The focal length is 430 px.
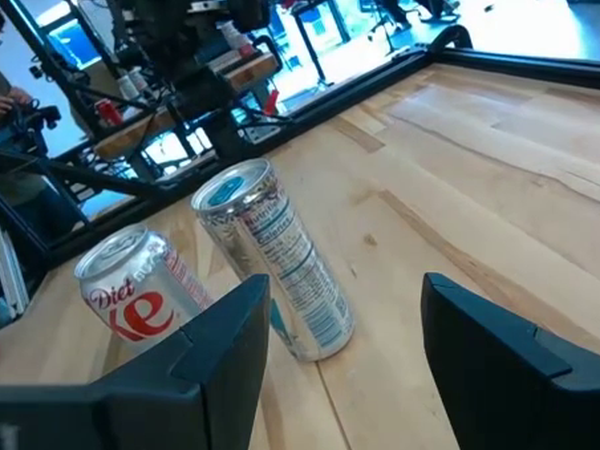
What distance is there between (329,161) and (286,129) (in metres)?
0.166

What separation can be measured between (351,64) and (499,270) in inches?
157.63

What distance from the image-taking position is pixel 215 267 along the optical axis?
0.477m

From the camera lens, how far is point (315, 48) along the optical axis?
3922 millimetres

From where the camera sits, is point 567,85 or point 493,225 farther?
point 567,85

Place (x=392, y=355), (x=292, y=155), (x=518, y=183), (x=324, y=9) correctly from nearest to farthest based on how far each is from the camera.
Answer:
(x=392, y=355), (x=518, y=183), (x=292, y=155), (x=324, y=9)

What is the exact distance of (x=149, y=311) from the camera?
281 millimetres

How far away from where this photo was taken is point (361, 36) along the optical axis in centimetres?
400.5

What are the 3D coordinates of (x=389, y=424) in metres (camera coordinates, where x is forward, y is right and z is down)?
(0.239, 0.050, 0.111)

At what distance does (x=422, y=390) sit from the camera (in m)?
0.246

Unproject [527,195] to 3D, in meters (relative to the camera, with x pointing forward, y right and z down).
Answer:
(0.341, 0.184, -0.024)

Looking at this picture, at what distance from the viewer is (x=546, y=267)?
27.6 centimetres

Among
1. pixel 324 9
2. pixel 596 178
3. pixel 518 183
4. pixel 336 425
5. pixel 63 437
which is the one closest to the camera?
pixel 63 437

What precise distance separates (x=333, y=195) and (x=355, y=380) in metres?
0.254

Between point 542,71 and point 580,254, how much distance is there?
322mm

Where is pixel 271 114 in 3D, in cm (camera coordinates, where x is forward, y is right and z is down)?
(73.4, -4.7, -18.6)

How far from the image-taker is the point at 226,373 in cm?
6.9

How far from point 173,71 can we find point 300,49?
141.82 inches

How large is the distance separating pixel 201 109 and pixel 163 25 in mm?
218

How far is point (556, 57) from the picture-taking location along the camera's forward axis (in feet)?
1.620

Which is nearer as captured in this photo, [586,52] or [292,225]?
[292,225]

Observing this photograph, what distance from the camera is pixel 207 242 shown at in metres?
0.540

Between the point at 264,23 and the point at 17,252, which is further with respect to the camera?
the point at 17,252
